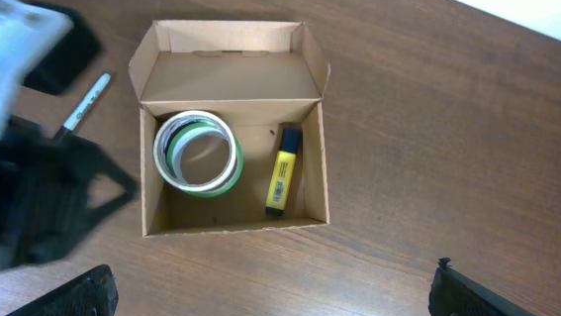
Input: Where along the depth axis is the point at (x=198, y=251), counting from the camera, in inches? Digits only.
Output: 16.4
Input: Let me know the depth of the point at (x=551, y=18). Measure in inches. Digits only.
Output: 19.3
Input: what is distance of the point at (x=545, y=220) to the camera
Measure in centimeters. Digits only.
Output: 48.7
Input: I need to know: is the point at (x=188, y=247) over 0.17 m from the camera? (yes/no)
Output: yes
